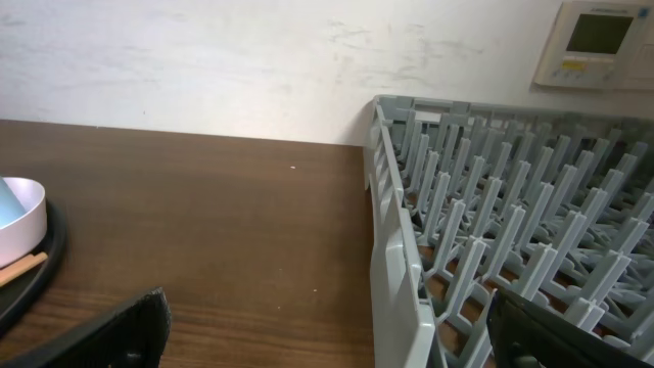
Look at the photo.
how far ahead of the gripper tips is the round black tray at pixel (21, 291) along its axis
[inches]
~5.9 in
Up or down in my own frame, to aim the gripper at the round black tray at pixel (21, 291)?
down
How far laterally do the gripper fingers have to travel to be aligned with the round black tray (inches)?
left 10.5 in
